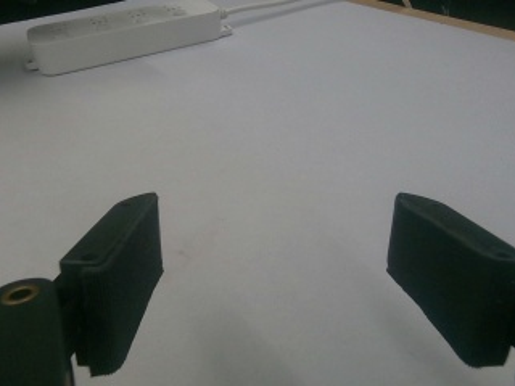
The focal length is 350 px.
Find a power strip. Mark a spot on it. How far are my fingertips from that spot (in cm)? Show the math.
Where the fingertips would meet: pixel (263, 213), depth: about 11.2 cm
Power strip: pixel (76, 44), depth: about 34.3 cm
Ahead = object depth - fingertip depth = 34.3 - 11.2 = 23.1 cm
Right of the fingertips: about -16.6 cm
Down from the fingertips: about -15.3 cm
Total distance = sqrt(ahead^2 + right^2 + down^2) = sqrt(23.1^2 + (-16.6)^2 + (-15.3)^2) = 32.3 cm
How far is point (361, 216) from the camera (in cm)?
19.6
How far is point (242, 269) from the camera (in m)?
0.17
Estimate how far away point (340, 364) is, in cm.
13.8
